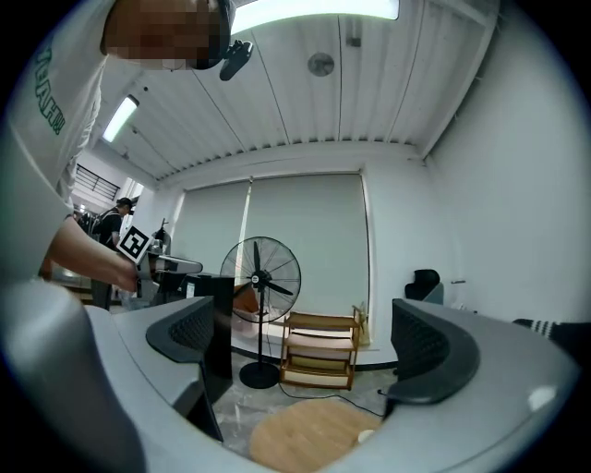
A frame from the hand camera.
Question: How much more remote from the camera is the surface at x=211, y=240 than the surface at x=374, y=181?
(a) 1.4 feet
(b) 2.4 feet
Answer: a

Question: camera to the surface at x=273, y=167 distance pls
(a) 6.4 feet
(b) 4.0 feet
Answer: a

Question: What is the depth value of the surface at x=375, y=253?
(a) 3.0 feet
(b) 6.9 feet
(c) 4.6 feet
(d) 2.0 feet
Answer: c

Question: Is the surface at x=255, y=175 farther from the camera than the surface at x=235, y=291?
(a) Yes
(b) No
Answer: a

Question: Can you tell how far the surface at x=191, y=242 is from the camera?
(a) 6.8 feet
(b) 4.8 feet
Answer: a

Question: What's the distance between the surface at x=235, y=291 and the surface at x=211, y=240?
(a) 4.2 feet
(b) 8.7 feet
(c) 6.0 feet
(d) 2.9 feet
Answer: a

